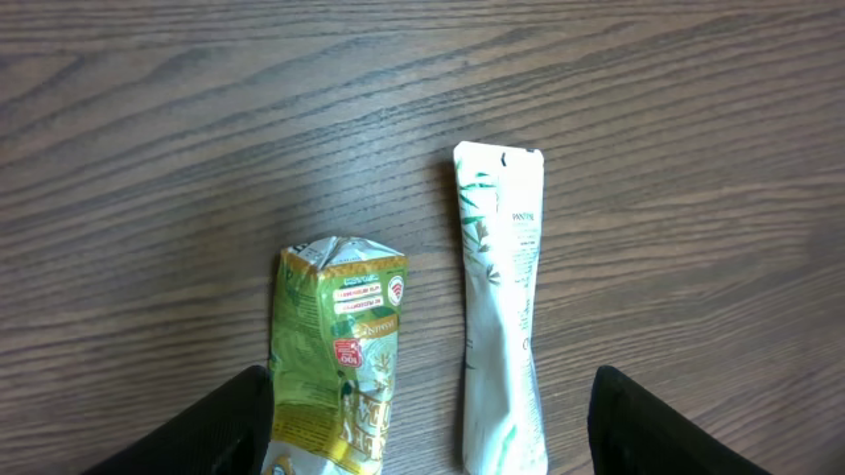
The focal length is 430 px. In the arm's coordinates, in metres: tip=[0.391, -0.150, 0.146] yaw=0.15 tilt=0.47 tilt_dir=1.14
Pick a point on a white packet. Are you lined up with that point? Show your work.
White packet: at (497, 170)
Spot straight below the gripper: (360, 296)
Error right in the image ≈ 0.072 m
Error up in the image ≈ 0.061 m
Image right, in the arm's axes = (cos(yaw), sin(yaw)) = (cos(0.15), sin(0.15)) = (0.989, 0.149)
Image up, in the arm's axes = (-sin(yaw), cos(yaw)) = (-0.149, 0.989)
Move = error right · image right + error up · image up = 0.072 · (0.989, 0.149) + 0.061 · (-0.149, 0.989) = (0.062, 0.071) m
Goal = tip + move = (0.391, -0.150) + (0.062, 0.071) = (0.453, -0.079) m
Distance to move = √(0.062² + 0.071²) = 0.094 m
Lined up (within 0.02 m)? 0.094 ≥ 0.02, so no
